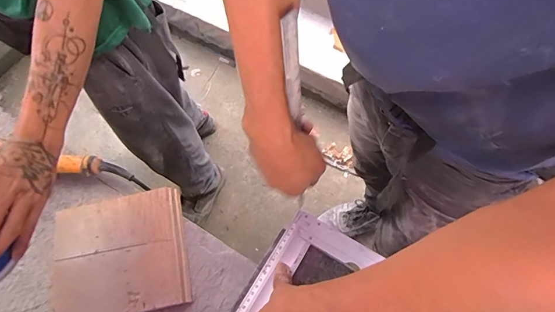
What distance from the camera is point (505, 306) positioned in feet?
0.69

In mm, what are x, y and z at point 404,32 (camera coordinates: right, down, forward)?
(90, -88, 261)

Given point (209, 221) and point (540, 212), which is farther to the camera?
point (209, 221)

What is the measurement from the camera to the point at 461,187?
495 millimetres

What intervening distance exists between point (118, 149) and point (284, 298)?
132.0 cm

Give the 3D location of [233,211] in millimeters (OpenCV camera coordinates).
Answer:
(-163, 207, 1369)

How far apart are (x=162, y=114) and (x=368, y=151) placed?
468 mm

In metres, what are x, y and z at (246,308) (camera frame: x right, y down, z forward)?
(-0.039, 0.198, 0.474)

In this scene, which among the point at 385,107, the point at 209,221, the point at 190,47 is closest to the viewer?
the point at 385,107

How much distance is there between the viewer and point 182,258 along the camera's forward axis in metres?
0.52

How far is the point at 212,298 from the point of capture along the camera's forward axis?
504 mm

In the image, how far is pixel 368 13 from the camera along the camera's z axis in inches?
10.98

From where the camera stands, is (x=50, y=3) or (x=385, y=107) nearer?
(x=50, y=3)

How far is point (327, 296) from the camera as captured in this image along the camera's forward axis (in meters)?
0.32

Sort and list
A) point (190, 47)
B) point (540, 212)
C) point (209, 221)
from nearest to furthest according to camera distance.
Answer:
point (540, 212) → point (209, 221) → point (190, 47)

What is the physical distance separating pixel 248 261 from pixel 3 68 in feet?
6.02

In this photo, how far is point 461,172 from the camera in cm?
47.9

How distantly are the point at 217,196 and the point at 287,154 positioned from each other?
1.02 meters

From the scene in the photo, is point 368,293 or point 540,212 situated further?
point 368,293

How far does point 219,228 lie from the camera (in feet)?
4.42

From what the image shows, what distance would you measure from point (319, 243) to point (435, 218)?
0.19m

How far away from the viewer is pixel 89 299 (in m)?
0.49

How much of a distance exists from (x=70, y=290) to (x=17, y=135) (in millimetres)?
227
